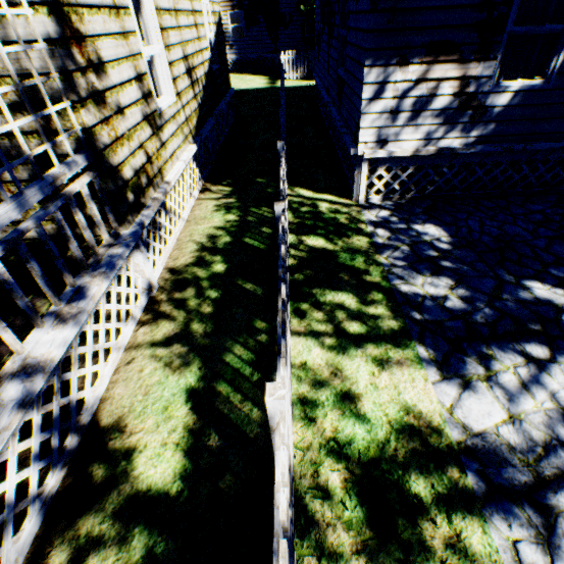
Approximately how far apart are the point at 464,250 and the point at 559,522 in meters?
3.61

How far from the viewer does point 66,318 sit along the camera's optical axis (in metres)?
2.94

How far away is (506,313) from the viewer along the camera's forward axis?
4.07 meters

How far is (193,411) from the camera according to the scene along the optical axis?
338 centimetres

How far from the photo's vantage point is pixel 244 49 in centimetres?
2177

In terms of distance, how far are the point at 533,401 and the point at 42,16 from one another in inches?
224

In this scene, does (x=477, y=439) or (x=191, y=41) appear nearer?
(x=477, y=439)

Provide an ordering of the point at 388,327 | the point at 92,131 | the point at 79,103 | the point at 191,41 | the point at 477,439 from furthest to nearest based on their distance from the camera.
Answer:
the point at 191,41, the point at 388,327, the point at 92,131, the point at 79,103, the point at 477,439

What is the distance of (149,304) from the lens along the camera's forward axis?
464 centimetres

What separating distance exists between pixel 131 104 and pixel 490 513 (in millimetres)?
5690

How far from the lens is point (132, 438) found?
127 inches

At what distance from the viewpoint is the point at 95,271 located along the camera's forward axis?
3454 millimetres

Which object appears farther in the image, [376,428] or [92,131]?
[92,131]

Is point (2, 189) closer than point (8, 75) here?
Yes

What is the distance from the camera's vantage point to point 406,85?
5142mm

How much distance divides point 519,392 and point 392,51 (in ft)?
16.4

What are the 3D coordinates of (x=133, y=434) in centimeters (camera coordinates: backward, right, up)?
(-324, -142, -145)

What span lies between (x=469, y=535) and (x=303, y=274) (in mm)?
3328

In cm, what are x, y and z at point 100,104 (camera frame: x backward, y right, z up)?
(-354, -199, 195)

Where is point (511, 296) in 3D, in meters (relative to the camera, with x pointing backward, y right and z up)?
(-4.29, 3.07, -0.18)

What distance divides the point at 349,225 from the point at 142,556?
5.09 meters

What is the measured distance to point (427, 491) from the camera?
2711 millimetres

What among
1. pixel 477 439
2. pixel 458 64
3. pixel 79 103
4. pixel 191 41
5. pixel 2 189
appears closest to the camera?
pixel 2 189
